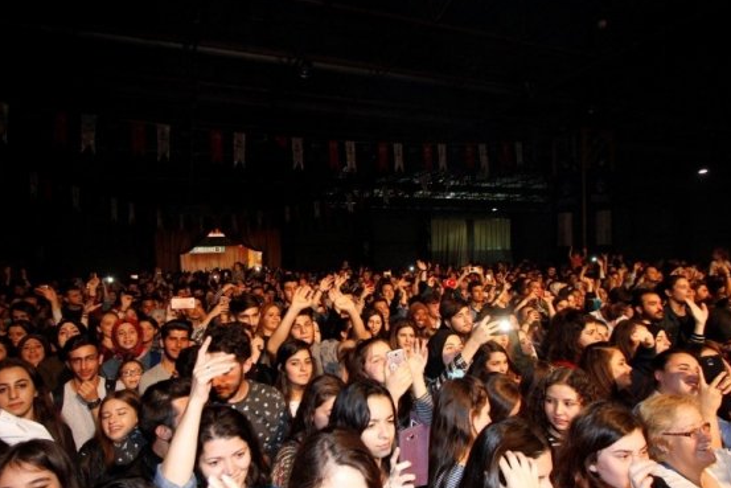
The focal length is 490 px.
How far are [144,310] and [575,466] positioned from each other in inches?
269

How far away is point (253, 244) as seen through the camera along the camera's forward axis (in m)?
23.2

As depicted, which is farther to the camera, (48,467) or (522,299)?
(522,299)

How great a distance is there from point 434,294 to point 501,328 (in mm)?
3461

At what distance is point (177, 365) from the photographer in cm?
359

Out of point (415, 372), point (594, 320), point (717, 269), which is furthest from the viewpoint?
point (717, 269)

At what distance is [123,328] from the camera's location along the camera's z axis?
4700 millimetres

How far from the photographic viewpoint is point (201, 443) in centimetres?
208

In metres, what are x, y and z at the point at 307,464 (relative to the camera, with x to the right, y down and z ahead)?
(-0.20, 0.78, 1.68)

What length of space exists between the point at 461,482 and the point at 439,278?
1137 cm

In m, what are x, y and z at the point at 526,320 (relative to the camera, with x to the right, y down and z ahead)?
(1.95, 0.94, 5.87)

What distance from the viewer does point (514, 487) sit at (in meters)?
1.57

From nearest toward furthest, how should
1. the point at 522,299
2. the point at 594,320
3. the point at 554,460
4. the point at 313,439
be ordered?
1. the point at 313,439
2. the point at 554,460
3. the point at 594,320
4. the point at 522,299

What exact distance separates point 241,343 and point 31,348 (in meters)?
2.44

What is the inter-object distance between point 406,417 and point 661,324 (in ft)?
12.1

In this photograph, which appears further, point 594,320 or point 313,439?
point 594,320

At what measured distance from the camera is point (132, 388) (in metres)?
3.81

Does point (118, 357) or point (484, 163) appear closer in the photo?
point (118, 357)

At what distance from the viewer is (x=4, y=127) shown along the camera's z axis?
739 cm

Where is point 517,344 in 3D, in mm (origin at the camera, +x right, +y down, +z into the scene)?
(1538, 1021, 4889)

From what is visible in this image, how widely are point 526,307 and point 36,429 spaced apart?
5299mm

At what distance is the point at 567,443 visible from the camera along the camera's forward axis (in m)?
2.17

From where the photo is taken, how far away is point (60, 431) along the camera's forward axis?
122 inches
